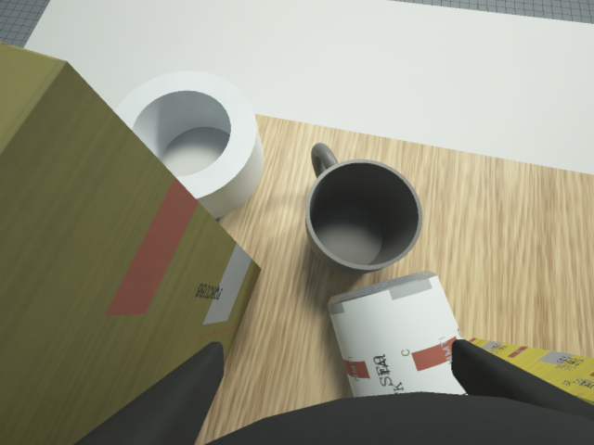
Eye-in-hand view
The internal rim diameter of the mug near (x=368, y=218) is 69 millimeters.
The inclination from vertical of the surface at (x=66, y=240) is 0 deg.
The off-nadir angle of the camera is 17 deg.
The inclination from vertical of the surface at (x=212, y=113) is 0 deg.
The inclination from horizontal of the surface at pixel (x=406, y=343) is 9 deg.
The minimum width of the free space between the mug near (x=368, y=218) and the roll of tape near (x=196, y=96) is 42 millimeters.
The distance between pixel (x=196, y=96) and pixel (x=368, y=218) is 175 millimeters.
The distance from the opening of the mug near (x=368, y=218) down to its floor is 61 millimeters.
